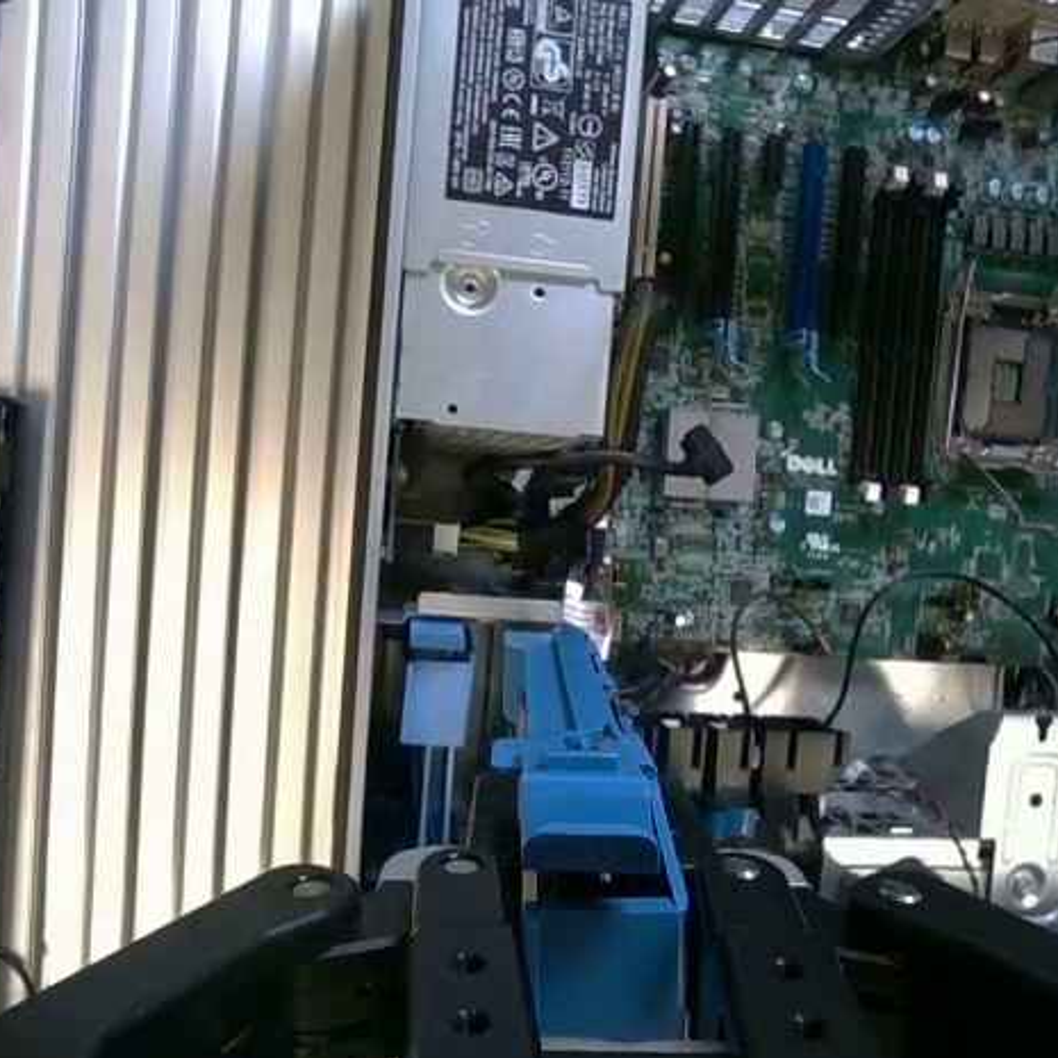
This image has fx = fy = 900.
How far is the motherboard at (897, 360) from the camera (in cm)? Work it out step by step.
True size ≈ 26.2 cm
Edges: (872, 594), (931, 63)
Apparent size = √((931 - 872)² + (594 - 63)²) = 534 px
Depth = focal length × true size / apparent size = 900 × 26.2 / 534 = 44.2 cm
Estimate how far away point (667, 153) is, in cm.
41.4
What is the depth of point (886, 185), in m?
0.423
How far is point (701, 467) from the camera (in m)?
0.358
